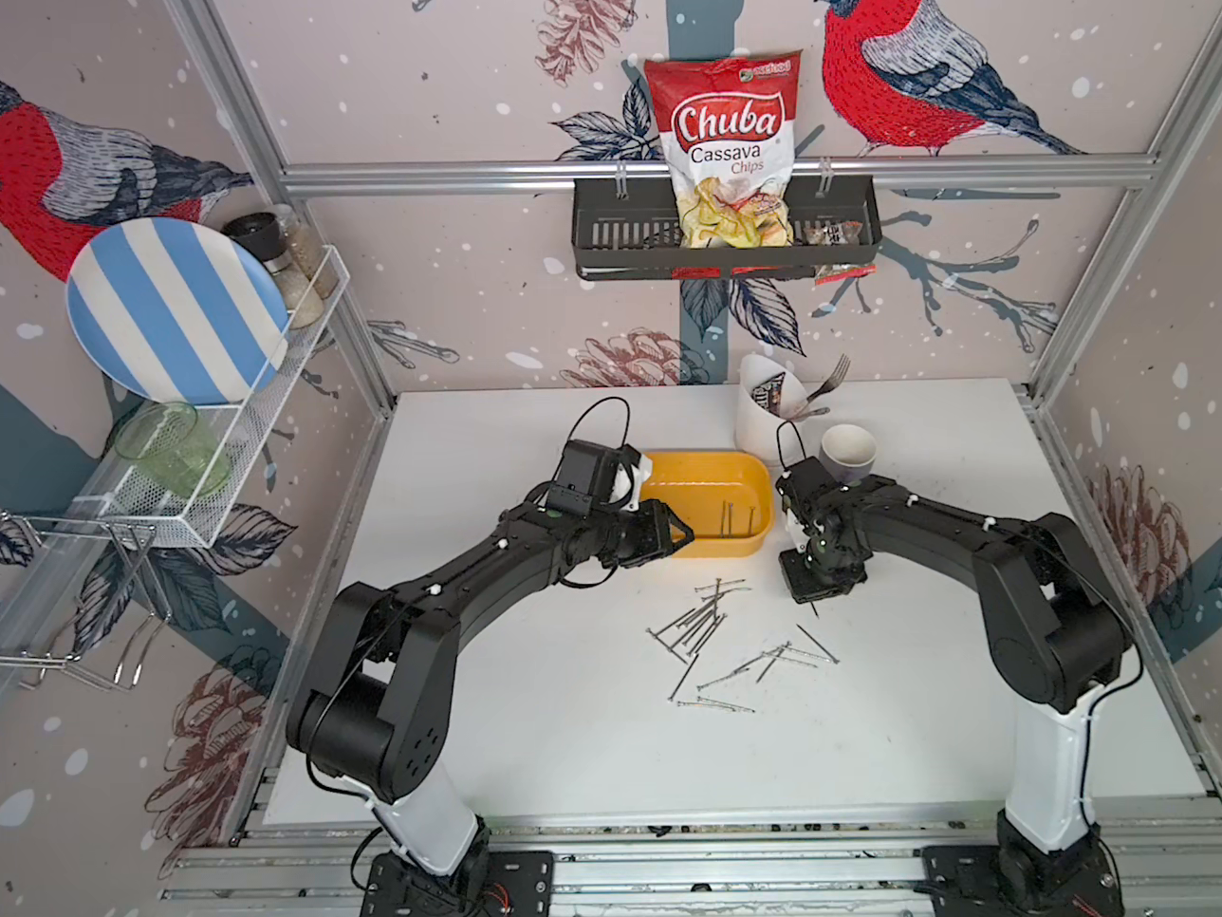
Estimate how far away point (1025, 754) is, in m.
0.608
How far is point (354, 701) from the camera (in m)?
0.480
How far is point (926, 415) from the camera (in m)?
1.235
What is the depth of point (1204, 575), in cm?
90.2
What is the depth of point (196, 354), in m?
0.752
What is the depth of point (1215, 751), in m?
0.891
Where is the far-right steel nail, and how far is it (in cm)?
(798, 626), 95.2 cm
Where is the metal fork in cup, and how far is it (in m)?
(841, 368), 1.068 m
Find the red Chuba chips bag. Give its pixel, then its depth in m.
(726, 124), 0.815 m
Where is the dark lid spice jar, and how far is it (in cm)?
(273, 235), 80.4 cm
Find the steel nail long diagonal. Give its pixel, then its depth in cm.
(763, 655), 92.5 cm
